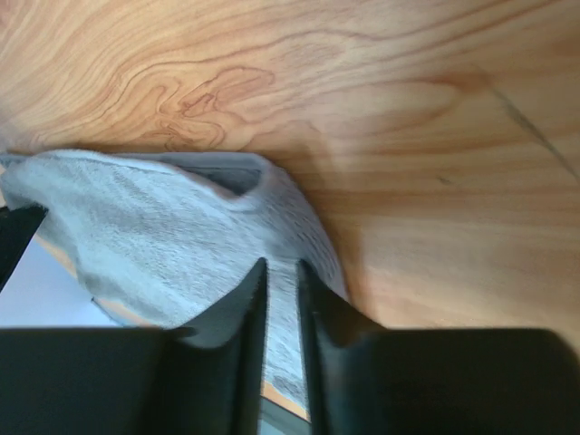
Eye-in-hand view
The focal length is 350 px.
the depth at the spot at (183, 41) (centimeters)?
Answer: Estimated at 11.4 centimeters.
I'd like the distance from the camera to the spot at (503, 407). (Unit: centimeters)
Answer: Somewhere near 3.0 centimeters.
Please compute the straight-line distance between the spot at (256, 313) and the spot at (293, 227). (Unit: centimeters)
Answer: Best guess: 4.9 centimeters.
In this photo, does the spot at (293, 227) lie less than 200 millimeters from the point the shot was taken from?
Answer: Yes
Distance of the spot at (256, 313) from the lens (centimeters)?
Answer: Its depth is about 9.0 centimeters.
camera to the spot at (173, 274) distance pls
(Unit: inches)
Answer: Maybe 9.3 inches.
